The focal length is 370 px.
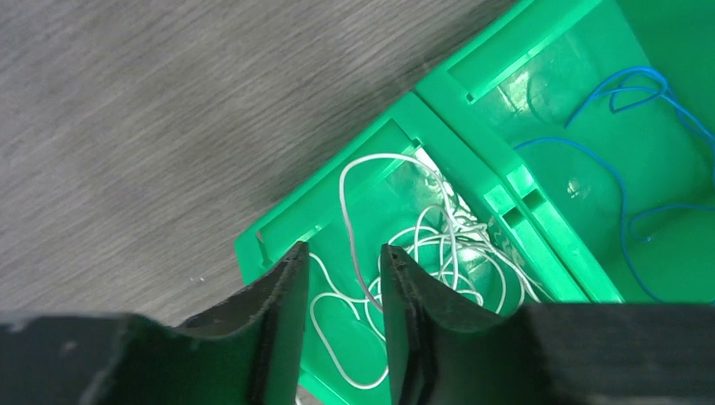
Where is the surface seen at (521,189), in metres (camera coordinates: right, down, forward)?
(0.061, -0.005, 0.138)

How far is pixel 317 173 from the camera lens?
0.182 metres

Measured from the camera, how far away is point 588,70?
0.650 ft

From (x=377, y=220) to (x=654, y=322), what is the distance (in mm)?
187

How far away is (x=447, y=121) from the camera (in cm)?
15.6

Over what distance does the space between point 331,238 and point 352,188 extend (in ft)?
0.195

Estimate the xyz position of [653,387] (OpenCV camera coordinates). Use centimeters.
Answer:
(2.5, 1.5, 3.0)

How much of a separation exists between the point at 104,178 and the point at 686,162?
1.123ft

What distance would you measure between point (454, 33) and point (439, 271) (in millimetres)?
137

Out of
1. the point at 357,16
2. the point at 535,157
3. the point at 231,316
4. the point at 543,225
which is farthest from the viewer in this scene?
the point at 535,157

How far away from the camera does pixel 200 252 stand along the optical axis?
8.98 inches

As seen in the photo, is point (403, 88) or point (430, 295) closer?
point (430, 295)

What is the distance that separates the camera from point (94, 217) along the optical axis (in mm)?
219

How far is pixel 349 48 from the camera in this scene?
19.5 cm

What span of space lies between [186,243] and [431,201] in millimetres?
152

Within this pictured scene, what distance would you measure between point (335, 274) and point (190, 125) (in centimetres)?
12.1

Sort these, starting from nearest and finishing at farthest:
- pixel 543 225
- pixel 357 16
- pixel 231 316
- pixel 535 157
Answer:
pixel 231 316, pixel 543 225, pixel 357 16, pixel 535 157

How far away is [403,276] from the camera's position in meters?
0.101

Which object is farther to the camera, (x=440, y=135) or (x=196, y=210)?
(x=196, y=210)

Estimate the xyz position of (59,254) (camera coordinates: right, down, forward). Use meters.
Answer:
(-0.186, 0.033, 0.226)

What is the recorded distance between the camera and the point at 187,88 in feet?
0.652

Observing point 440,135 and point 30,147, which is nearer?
point 440,135

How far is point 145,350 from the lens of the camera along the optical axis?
0.032 metres
